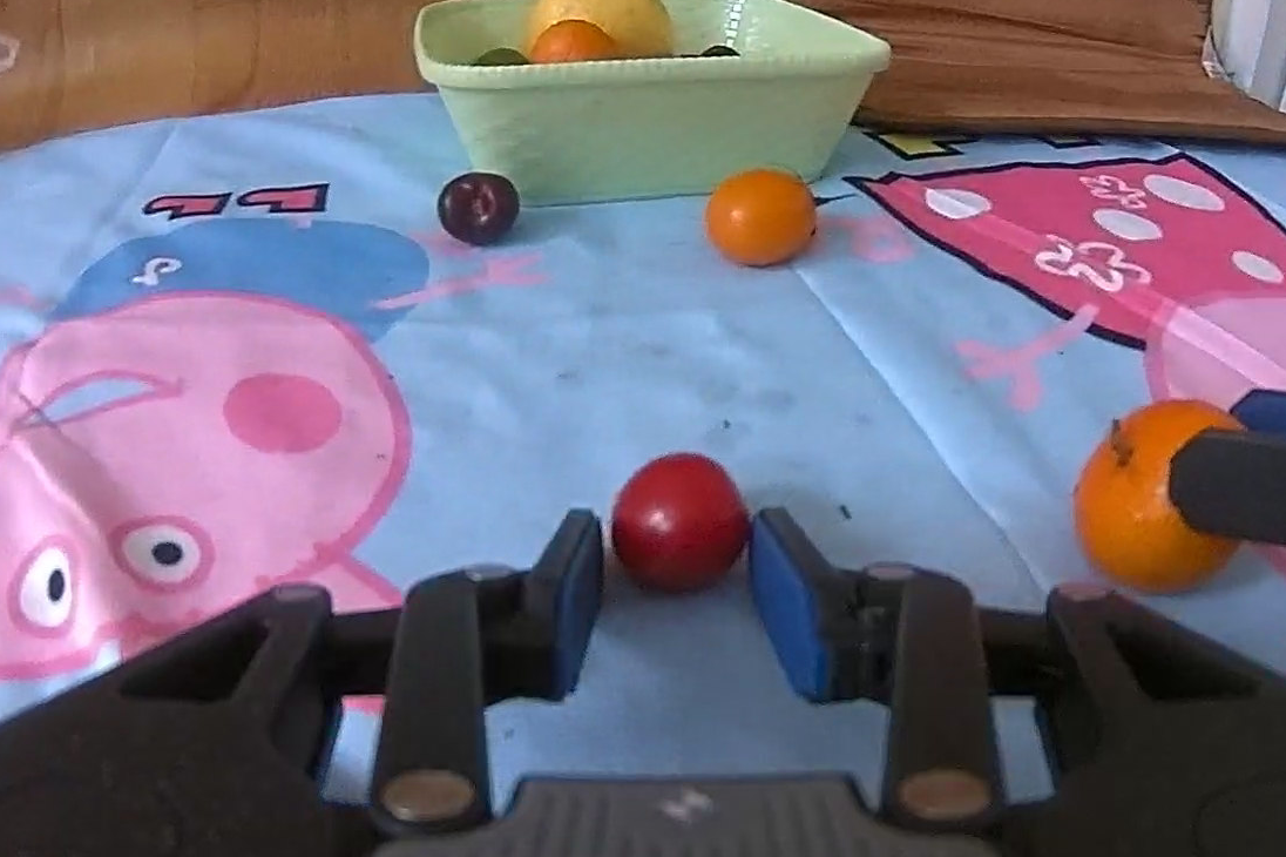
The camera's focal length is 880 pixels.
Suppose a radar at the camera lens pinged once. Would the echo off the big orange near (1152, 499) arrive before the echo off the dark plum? Yes
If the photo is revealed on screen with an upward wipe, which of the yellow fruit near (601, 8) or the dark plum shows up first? The dark plum
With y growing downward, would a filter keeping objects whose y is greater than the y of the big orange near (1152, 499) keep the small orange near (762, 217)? No
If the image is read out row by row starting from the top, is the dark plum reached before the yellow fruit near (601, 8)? No
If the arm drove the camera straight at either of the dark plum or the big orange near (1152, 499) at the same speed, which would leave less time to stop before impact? The big orange
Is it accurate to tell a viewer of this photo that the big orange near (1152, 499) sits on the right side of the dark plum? Yes
